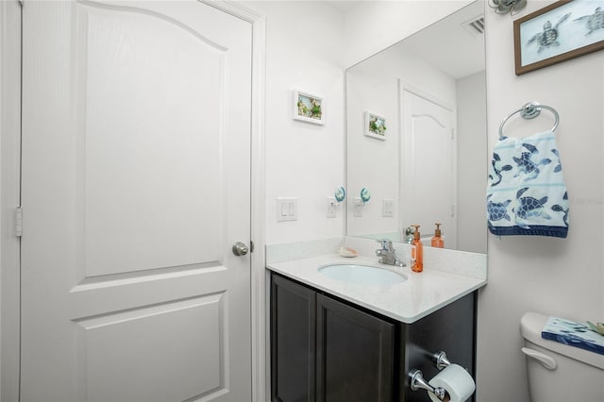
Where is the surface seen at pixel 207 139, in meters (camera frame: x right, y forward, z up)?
(-0.45, 1.29, 0.29)

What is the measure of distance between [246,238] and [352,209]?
753 millimetres

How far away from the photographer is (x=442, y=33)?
136 centimetres

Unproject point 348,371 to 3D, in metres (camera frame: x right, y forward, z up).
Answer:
(0.17, 1.02, -0.64)

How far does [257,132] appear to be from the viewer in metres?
1.42

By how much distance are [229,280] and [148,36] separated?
3.77ft

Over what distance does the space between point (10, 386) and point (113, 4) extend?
143 cm

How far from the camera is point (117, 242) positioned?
1085 mm

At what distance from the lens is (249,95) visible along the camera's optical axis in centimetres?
141

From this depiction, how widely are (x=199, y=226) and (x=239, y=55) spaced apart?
881 millimetres

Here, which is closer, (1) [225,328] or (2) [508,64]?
(2) [508,64]

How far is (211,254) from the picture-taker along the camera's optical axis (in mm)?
1302

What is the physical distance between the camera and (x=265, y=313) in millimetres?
1475

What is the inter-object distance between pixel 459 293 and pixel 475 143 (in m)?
0.68

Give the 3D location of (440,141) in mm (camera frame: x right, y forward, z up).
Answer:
(719, 1414, 312)

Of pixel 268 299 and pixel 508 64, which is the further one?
pixel 268 299

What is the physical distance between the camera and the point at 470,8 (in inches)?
48.6

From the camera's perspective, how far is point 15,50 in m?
0.92

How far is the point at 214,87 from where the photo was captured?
4.28 feet

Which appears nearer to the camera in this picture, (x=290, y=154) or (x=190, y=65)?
(x=190, y=65)

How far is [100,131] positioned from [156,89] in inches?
11.1
